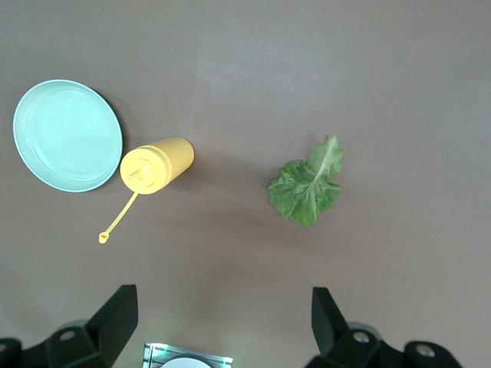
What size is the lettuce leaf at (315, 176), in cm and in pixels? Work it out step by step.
Actual span: about 15.7 cm
Edges: (280, 212), (342, 150)
Span in the image = sqrt((342 - 280)^2 + (212 - 150)^2) = 88 px
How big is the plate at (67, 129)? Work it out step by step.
Actual span: about 20.1 cm
Edges: (25, 93), (109, 177)
Span in the image = sqrt((109 - 25)^2 + (177 - 93)^2) = 119 px
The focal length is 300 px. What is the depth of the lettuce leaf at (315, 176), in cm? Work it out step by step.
Depth = focal length * actual span / span in the image = 300 * 15.7 / 88 = 53.5 cm
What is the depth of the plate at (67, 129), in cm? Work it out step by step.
Depth = focal length * actual span / span in the image = 300 * 20.1 / 119 = 50.7 cm
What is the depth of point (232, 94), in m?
0.514
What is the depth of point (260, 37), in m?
0.489
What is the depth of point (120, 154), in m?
0.535
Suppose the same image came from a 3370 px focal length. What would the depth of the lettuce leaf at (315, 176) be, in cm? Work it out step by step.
Depth = focal length * actual span / span in the image = 3370 * 15.7 / 88 = 601.2 cm
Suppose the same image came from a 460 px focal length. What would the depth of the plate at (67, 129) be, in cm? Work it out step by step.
Depth = focal length * actual span / span in the image = 460 * 20.1 / 119 = 77.7 cm
